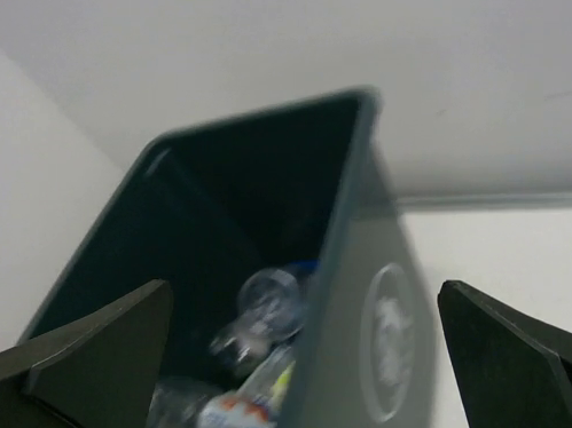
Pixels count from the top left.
camera to the bin located at (394,339) distance pls
1) 66.3 centimeters
2) 22.2 centimeters
3) 114.6 centimeters
4) 38.4 centimeters
Answer: 4)
Would point (294,198) be more than 30 centimeters from the camera in this shot?
1) Yes
2) No
Answer: 1)
How far is the bottles located at (265,301) from me, looking through this camera?
1) 12.2 centimeters
2) 22.4 centimeters
3) 41.0 centimeters
Answer: 3)
Any idea how far point (28,299) is from the bottles located at (265,301)?
1) 114.6 centimeters
2) 27.6 centimeters
3) 44.4 centimeters
4) 71.4 centimeters
Answer: 4)
